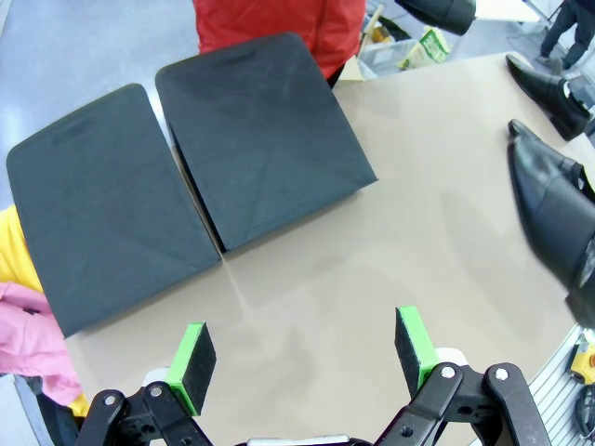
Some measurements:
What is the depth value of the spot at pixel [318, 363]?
397 mm
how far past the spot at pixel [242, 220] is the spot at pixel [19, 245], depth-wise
173 mm
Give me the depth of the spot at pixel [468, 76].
632 mm
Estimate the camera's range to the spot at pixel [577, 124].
574 mm
